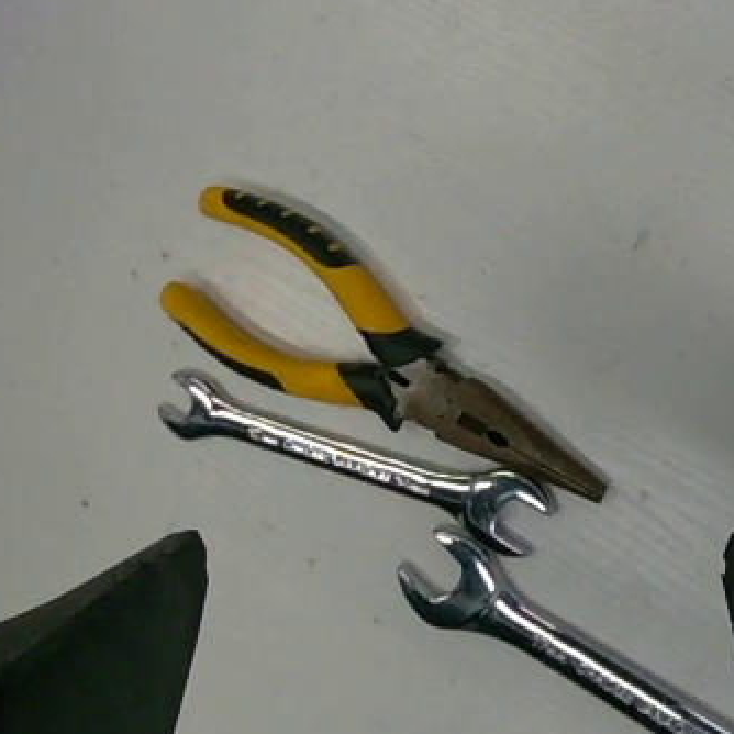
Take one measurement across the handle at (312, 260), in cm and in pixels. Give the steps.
Physical size ≈ 8.7 cm
Edge pixels: (226, 188), (424, 355)
Size in the image = √((424 − 226)² + (355 − 188)²) = 259 px
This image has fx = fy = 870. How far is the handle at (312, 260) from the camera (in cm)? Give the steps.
Depth = focal length × physical size ÷ size in the image = 870 × 8.7 ÷ 259 = 29.2 cm
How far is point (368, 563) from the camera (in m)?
0.30
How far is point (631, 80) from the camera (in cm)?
25.0
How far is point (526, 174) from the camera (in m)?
0.26
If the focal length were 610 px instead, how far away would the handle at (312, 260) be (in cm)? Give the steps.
Depth = focal length × physical size ÷ size in the image = 610 × 8.7 ÷ 259 = 20.5 cm
